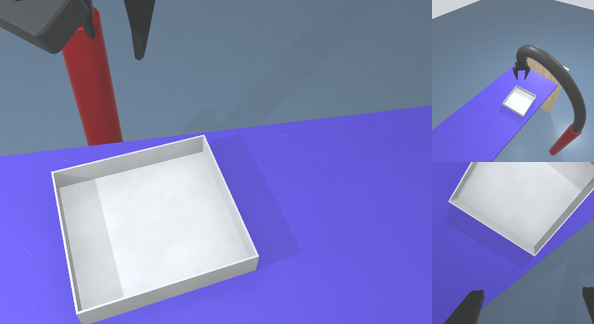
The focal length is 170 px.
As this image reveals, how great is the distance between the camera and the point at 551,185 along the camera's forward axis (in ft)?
1.144

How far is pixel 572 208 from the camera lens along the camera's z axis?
341 mm

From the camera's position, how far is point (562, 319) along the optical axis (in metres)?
1.789

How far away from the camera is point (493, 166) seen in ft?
1.121
